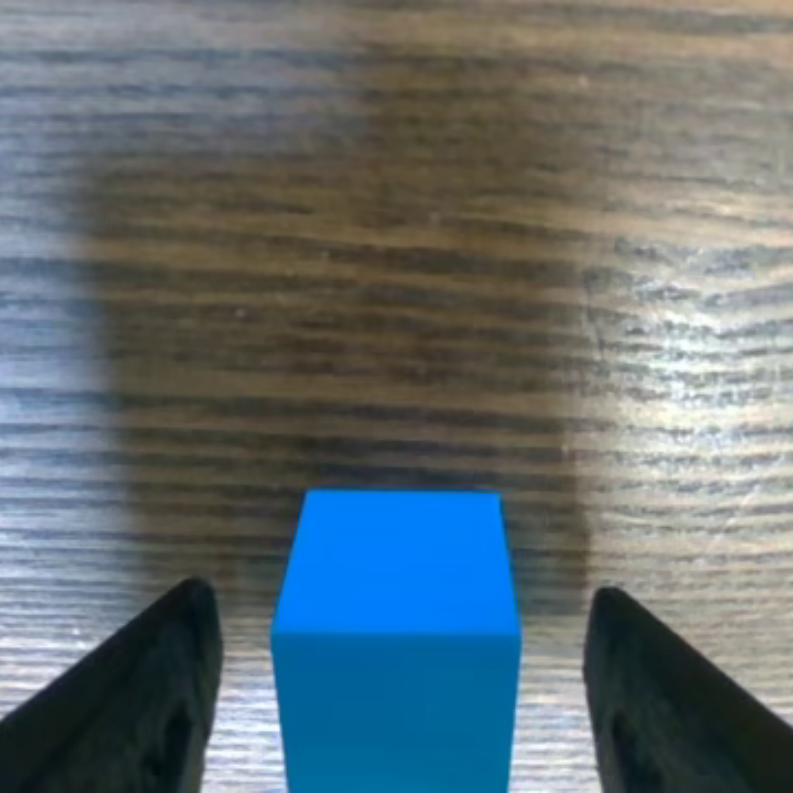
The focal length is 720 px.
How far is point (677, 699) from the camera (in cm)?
6.7
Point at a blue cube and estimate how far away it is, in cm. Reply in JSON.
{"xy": [395, 631], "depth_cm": 7.3}
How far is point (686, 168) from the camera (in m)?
0.079
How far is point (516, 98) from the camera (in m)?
0.076
